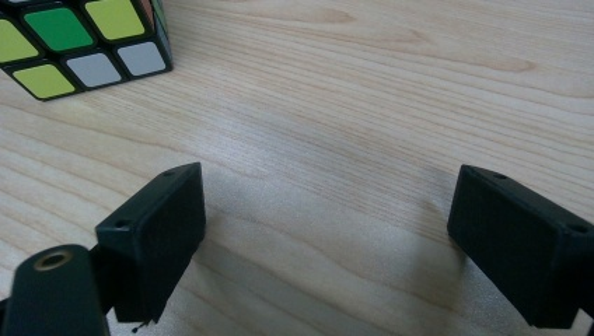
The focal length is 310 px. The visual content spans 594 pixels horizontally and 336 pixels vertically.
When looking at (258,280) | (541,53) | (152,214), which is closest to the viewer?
(152,214)

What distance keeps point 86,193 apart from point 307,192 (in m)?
0.078

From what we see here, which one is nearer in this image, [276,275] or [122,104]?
[276,275]

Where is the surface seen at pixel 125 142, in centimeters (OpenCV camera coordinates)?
(-6.5, -1.0, 11.6)

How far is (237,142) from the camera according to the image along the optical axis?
116 millimetres

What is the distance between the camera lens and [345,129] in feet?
0.387

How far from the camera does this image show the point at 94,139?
0.116m

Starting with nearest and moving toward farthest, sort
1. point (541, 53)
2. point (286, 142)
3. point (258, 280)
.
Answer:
point (258, 280), point (286, 142), point (541, 53)

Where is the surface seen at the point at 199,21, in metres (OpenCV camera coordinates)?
(-0.047, -0.071, 0.148)

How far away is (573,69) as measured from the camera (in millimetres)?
132

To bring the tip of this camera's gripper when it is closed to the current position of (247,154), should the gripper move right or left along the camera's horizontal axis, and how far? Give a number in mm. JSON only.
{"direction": "left", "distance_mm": 27}

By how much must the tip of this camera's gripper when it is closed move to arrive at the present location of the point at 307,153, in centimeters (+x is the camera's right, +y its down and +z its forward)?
(-0.5, -1.2, 0.1)

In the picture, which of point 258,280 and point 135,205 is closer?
point 135,205

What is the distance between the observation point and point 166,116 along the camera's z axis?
121 millimetres

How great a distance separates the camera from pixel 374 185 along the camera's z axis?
107mm

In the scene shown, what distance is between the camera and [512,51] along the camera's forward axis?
0.137 meters

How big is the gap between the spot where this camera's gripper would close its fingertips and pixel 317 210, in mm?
13

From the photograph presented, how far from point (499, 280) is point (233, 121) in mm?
99

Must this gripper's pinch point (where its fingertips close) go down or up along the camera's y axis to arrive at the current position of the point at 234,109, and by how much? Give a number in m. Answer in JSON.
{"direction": "up", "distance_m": 0.030}

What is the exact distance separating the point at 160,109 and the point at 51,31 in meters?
0.042

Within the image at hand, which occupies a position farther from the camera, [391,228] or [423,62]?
[423,62]

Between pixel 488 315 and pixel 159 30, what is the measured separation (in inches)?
6.02

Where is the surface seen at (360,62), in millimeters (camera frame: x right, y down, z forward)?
(28, -47, 135)

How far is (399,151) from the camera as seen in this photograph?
4.45 inches

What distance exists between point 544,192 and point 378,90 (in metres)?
0.070

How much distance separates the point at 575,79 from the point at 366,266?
0.407ft

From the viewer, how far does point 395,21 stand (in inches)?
5.78
